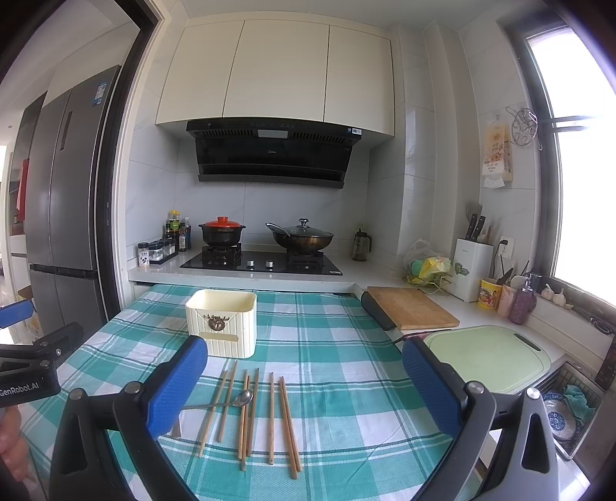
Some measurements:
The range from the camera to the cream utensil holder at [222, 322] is 48.8 cm.
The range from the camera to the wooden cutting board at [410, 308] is 67.5 cm.
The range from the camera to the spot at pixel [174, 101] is 86.8 cm.
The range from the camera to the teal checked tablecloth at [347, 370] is 50.6 cm.
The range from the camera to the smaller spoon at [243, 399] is 37.0 cm.
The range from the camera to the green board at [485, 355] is 41.2 cm.
